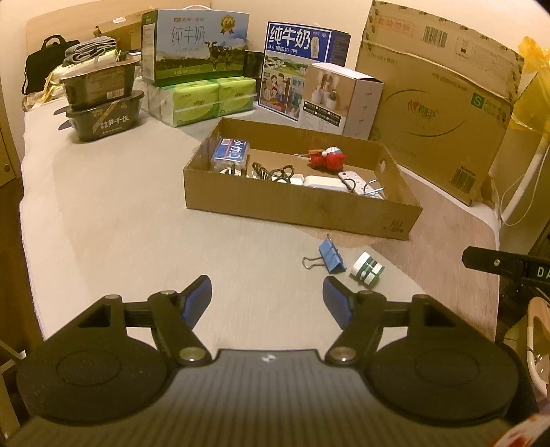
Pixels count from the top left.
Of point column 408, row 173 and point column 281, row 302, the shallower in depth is point column 281, row 302.
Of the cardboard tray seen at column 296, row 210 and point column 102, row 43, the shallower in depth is the cardboard tray seen at column 296, row 210.
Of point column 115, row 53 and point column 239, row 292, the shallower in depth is point column 239, row 292.
